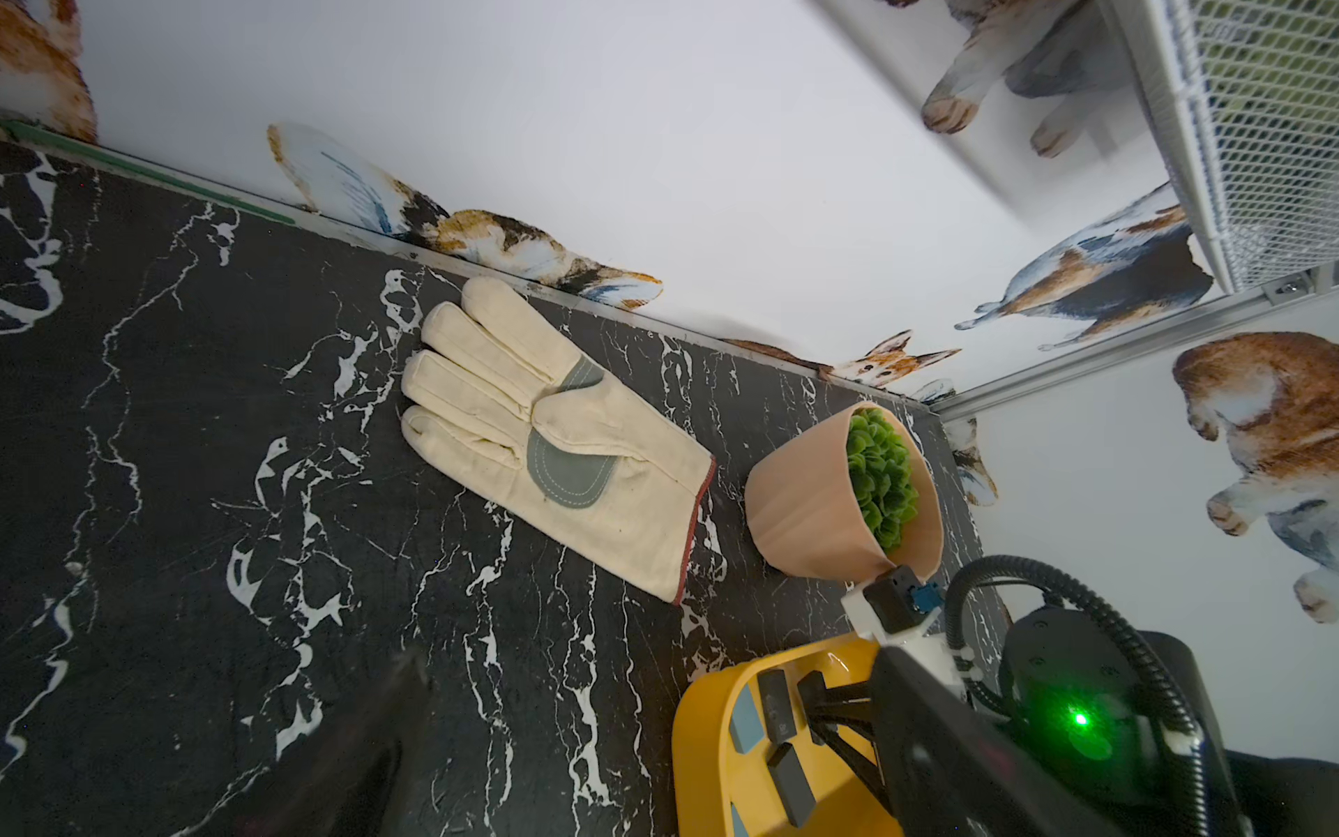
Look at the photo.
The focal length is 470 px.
A bar sliding in from the right side of the image would reach which one last, the cream work glove or the blue eraser at pixel (x=746, y=725)?
[A] the cream work glove
[B] the blue eraser
[A]
In the camera's view, which way would the cream work glove need to slide to line up with the blue eraser at pixel (x=746, y=725): right or left?
[A] right
[B] left
[A]
Plotting raw top-origin pixel (x, y) centers on a standard y-up chart, which point sits nearer the chart's top, the dark grey rectangular rubber eraser at pixel (x=783, y=762) or the cream work glove?
[A] the cream work glove
[B] the dark grey rectangular rubber eraser
[B]
Using the usual image convention with the origin at the top-left corner, which has a smaller row index: the cream work glove or the blue eraser at pixel (x=746, y=725)?
[A] the cream work glove
[B] the blue eraser
[A]
